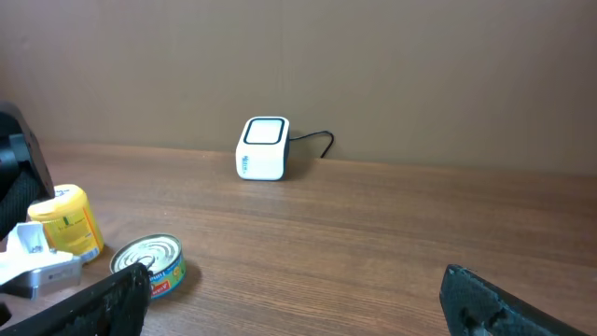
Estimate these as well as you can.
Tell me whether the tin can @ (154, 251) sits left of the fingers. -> yes
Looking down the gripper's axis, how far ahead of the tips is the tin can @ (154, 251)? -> About 0.200 m along the axis.
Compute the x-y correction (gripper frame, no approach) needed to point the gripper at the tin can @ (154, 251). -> The gripper should go 0.163 m left and 0.160 m down.
